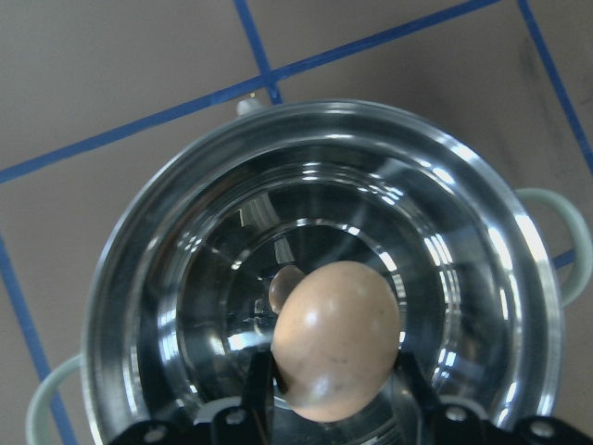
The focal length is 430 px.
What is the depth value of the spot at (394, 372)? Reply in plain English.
5.7 inches or so.
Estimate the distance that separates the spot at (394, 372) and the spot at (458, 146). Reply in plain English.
Just about 5.3 inches.
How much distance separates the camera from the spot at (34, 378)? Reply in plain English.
Approximately 12.8 inches.
